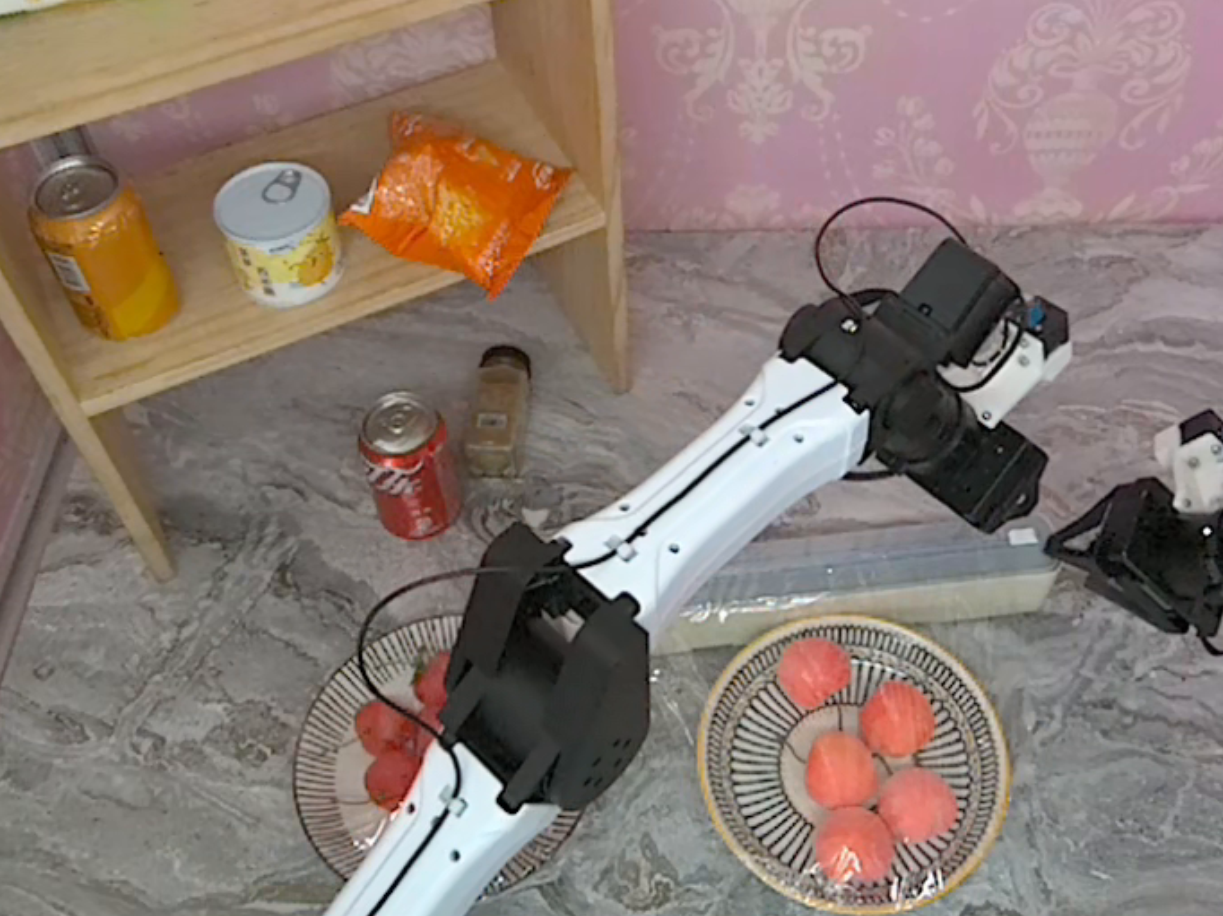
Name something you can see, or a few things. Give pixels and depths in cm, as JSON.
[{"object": "wooden two-tier shelf", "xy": [375, 92], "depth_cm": 112.8}, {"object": "red cola can", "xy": [407, 452], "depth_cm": 95.2}, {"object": "white yellow tin can", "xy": [277, 217], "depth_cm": 87.0}, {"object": "orange drink can", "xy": [94, 228], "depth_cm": 79.7}, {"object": "orange snack bag", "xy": [442, 196], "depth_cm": 89.0}]
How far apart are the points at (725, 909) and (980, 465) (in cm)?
32.9
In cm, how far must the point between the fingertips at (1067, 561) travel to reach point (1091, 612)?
5.4
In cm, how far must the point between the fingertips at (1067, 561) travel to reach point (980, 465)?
15.4
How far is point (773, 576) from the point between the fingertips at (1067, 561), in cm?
21.6
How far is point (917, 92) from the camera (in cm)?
113.6
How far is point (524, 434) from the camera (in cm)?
108.3
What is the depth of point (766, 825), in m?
0.879
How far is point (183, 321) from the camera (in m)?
0.892
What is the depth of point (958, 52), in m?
1.104
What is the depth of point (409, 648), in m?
0.939
